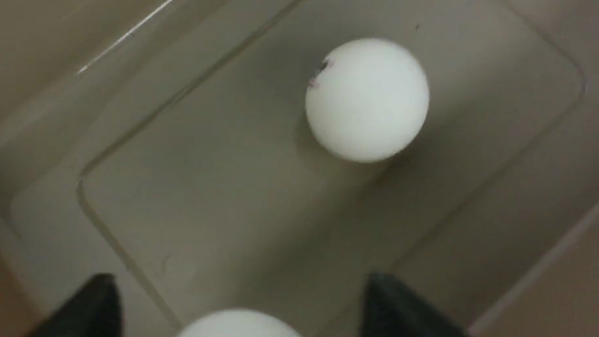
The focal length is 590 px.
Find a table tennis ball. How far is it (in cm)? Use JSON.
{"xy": [369, 88], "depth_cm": 19.0}
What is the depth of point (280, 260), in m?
0.211
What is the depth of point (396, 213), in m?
0.215
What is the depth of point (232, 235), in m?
0.214
